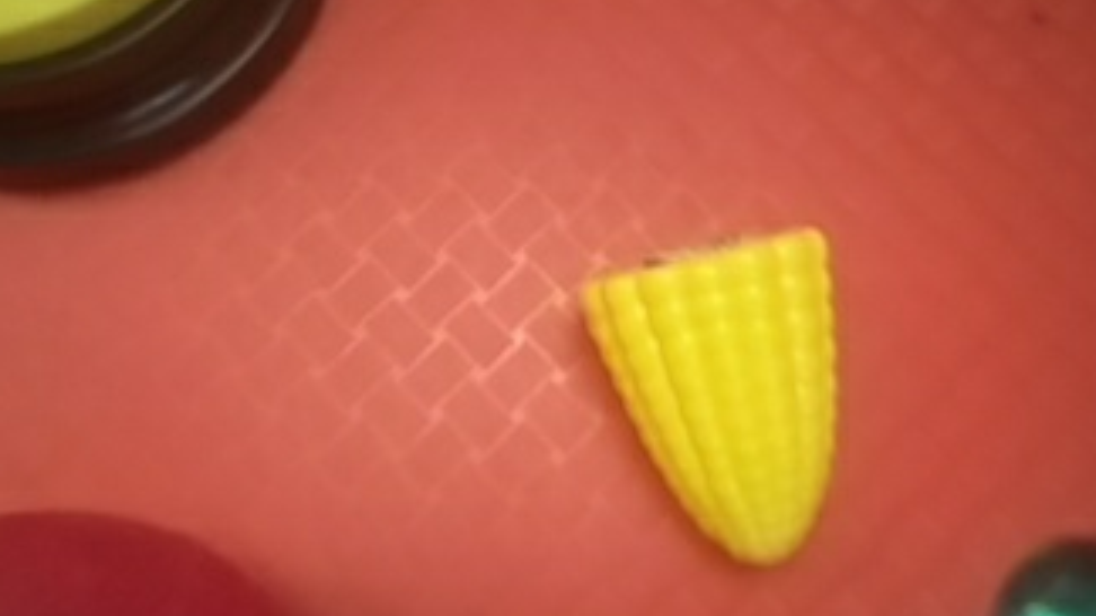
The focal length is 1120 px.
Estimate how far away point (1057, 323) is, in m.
0.173
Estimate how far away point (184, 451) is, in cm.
16.1
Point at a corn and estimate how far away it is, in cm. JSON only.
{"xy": [718, 336], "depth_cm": 14.3}
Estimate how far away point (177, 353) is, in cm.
16.4
